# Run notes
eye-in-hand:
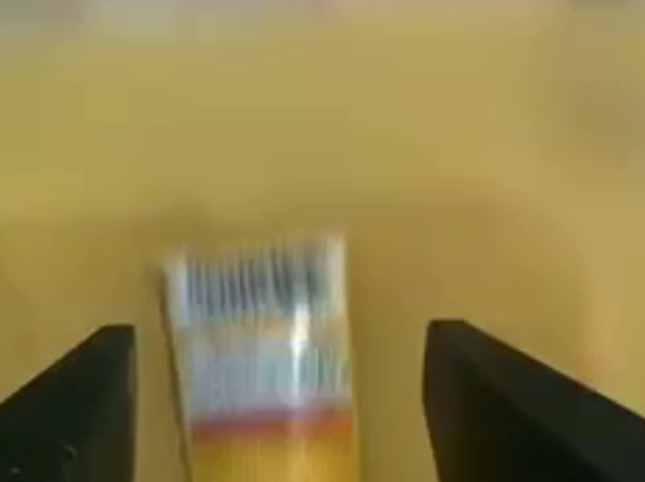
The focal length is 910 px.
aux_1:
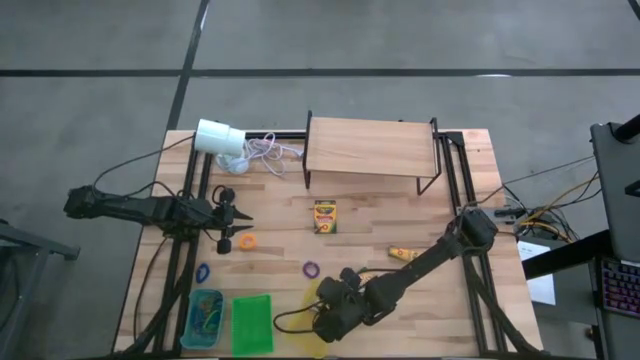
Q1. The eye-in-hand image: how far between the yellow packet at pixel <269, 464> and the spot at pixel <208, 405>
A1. 13 mm

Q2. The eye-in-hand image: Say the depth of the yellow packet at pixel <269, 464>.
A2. 135 mm

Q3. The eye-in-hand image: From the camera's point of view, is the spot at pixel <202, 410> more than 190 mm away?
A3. no

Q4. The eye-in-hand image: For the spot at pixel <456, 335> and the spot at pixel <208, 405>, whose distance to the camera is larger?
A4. the spot at pixel <208, 405>

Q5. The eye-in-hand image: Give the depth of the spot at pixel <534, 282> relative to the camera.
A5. 170 mm

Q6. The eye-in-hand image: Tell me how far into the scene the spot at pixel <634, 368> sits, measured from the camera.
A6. 169 mm

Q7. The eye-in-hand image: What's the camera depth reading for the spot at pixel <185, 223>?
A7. 181 mm

